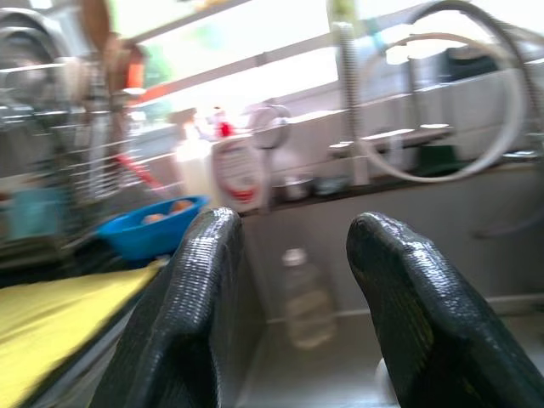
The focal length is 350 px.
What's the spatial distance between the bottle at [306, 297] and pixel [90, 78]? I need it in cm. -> 50.1
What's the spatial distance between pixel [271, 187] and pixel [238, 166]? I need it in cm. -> 6.8
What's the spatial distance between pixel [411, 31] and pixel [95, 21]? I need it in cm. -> 50.6
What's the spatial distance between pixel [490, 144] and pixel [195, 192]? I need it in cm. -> 49.8
